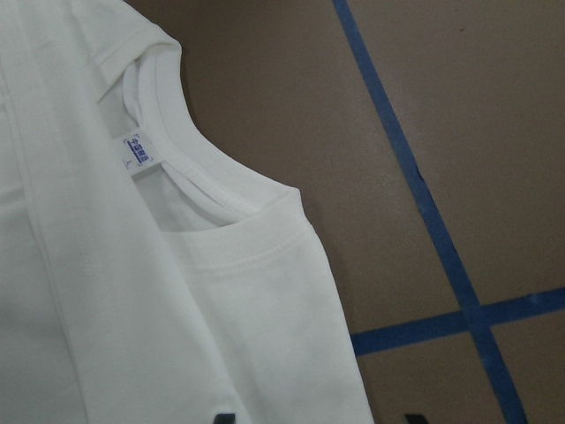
Please tell me the depth of the spot at pixel (175, 181) as seen from the camera. No need to be exact. Tell me briefly. -> Along the camera's viewing axis, the spot at pixel (175, 181) is 0.23 m out.
Please tell me the depth of the spot at pixel (448, 259) as seen from the camera. No need to be exact. Tell me briefly. -> Along the camera's viewing axis, the spot at pixel (448, 259) is 0.21 m out.
Please tell me the depth of the spot at pixel (3, 177) as seen from the camera. No need to be exact. Tell me briefly. -> Along the camera's viewing axis, the spot at pixel (3, 177) is 0.24 m out.
